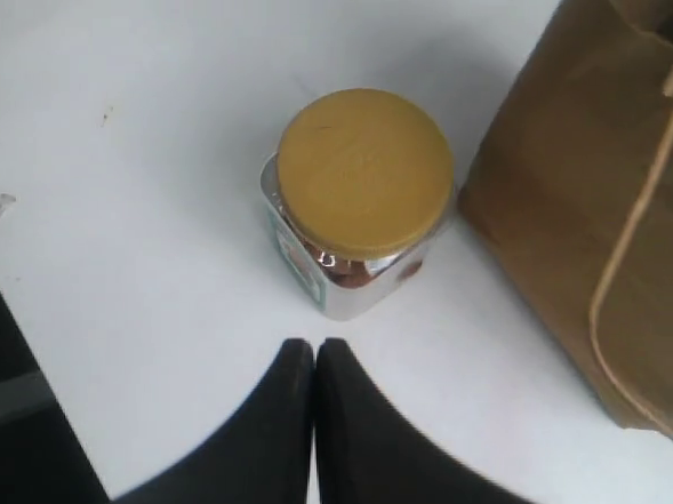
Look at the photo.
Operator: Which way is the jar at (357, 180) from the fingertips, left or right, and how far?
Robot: 2.7 centimeters to the right
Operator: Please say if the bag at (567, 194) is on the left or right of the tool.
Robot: Right
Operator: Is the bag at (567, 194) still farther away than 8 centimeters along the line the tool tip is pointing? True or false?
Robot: True
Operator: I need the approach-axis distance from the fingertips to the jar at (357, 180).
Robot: 18.9 centimeters
